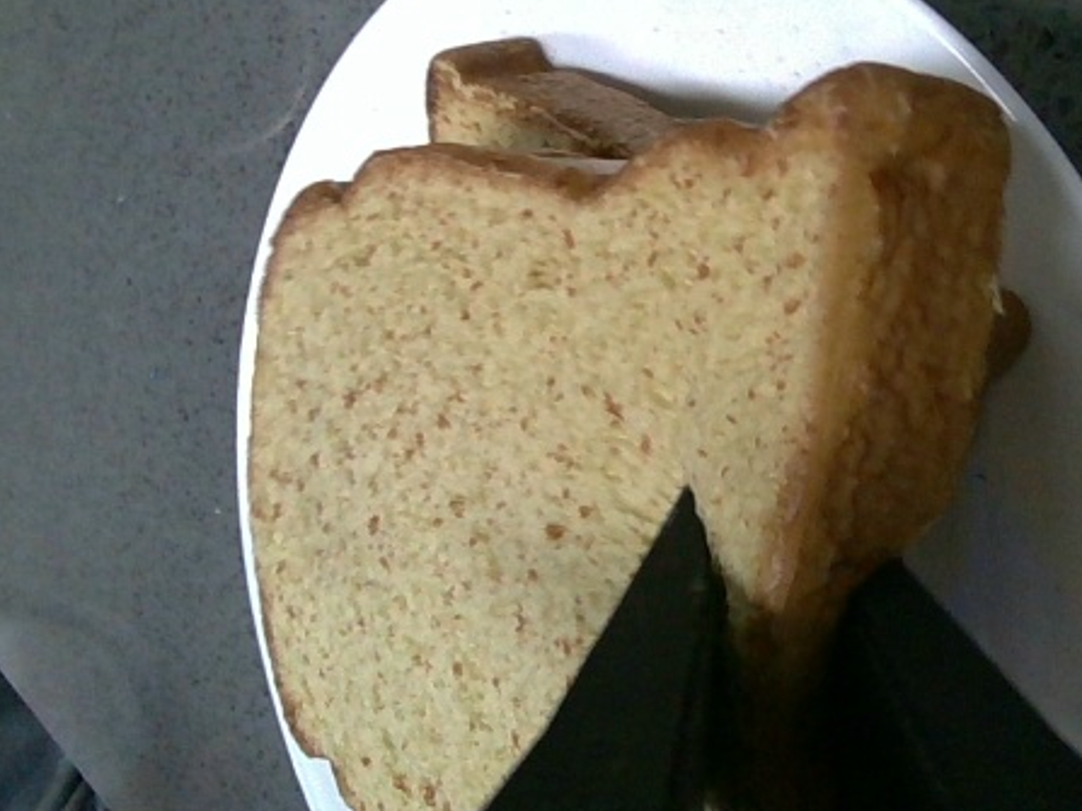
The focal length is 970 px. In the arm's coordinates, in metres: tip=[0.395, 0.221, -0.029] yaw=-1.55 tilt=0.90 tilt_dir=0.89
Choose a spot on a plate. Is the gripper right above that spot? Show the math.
Plate: at (1075, 558)
Spot straight below the gripper: (993, 453)
Gap right in the image ≈ 0.022 m
Gap up in the image ≈ -0.007 m
Image right, in the arm's axes = (cos(yaw), sin(yaw)) = (cos(-1.55), sin(-1.55)) = (0.021, -1.000)
Image up, in the arm's axes = (-sin(yaw), cos(yaw)) = (1.000, 0.021)
Move = gap right × image right + gap up × image up = 0.022 × (0.021, -1.000) + (-0.007) × (1.000, 0.021) = (-0.007, -0.022) m
Target = tip + move = (0.395, 0.221) + (-0.007, -0.022) = (0.388, 0.199) m
Length of the move = √((-0.007)² + (-0.022)²) = 0.023 m
Lined up (within 0.02 m)? 0.023 ≥ 0.02, so no
